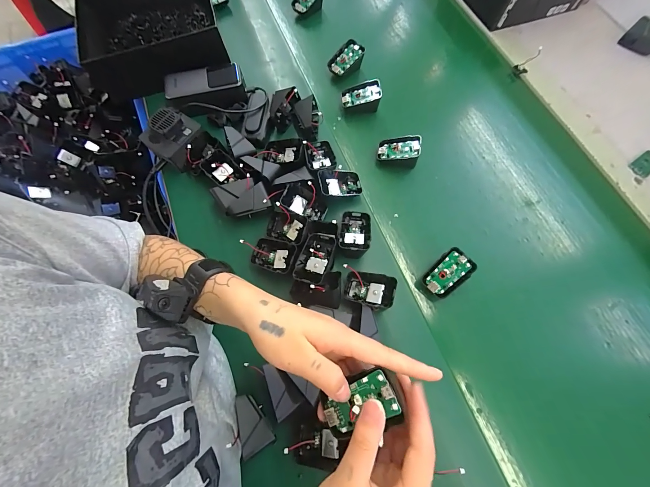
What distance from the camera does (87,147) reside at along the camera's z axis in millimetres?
539

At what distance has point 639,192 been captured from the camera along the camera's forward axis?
469 millimetres

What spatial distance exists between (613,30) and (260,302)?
3.085ft

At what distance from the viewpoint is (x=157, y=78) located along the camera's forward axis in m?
0.529

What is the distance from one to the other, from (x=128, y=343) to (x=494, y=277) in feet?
1.531

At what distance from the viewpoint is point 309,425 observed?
1.137 feet

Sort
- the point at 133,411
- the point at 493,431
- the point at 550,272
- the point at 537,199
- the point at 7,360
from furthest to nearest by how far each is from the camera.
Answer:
the point at 537,199
the point at 550,272
the point at 493,431
the point at 133,411
the point at 7,360

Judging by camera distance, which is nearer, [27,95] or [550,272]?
[550,272]

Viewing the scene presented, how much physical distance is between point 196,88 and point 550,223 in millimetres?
628

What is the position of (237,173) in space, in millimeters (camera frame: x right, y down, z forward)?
(-140, -112, 451)

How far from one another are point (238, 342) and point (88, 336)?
0.690 feet

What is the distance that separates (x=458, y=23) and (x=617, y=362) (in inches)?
29.53

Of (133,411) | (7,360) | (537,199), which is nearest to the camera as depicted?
(7,360)

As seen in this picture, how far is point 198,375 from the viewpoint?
0.931 ft

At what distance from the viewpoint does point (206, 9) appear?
55.3 cm

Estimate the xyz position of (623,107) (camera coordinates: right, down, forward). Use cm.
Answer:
(57.6, -26.3, 54.3)

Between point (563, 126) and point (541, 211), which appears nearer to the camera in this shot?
point (541, 211)

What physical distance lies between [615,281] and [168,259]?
62.0 centimetres

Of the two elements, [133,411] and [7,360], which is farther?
[133,411]

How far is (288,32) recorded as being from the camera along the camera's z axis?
0.605 metres

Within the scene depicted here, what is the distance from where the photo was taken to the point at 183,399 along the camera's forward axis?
23.2 cm

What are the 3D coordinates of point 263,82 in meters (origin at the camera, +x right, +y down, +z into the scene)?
(-0.118, -0.311, 0.546)

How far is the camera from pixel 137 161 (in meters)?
0.519
